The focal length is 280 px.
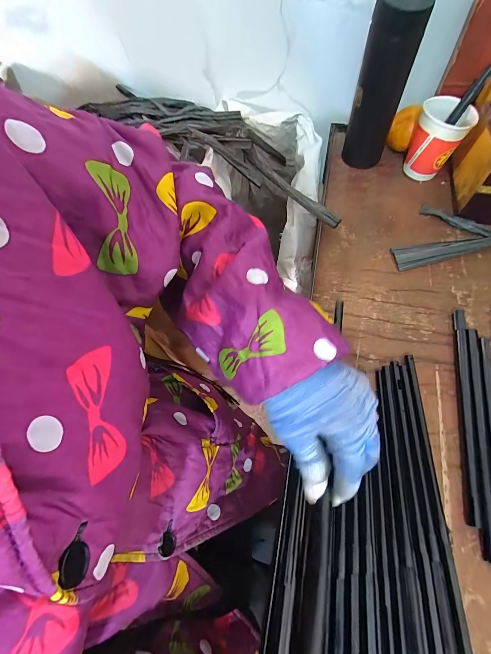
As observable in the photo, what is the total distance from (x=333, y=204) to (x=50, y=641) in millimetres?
516

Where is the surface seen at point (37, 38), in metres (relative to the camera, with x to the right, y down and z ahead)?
(-0.347, -0.487, 0.524)

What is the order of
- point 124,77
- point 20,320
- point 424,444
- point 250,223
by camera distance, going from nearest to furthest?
point 20,320, point 250,223, point 424,444, point 124,77

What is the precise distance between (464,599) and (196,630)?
26.4 cm

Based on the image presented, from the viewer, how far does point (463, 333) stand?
320 millimetres

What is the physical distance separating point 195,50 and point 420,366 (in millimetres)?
574

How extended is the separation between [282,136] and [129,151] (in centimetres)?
37.6

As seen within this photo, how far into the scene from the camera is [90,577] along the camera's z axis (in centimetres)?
15.7

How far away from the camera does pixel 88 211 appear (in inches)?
7.45

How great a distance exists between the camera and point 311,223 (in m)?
0.461

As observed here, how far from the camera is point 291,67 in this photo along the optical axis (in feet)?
2.019

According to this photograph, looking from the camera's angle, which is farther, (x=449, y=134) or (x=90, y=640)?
(x=449, y=134)

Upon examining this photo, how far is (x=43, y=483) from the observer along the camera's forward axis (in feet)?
0.472

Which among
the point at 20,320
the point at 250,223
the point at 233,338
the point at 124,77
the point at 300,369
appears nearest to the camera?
the point at 20,320

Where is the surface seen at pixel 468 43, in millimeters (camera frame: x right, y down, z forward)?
(299, -376, 366)

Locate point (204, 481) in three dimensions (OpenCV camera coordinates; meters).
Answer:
(-0.042, 0.166, 0.300)

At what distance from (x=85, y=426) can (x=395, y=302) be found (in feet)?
1.156

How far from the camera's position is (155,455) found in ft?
0.927

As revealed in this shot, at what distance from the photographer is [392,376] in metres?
0.301

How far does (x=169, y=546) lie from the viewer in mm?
264

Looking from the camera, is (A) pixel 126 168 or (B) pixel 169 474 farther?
(B) pixel 169 474

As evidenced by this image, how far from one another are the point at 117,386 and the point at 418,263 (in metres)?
0.390

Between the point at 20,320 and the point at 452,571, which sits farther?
the point at 452,571
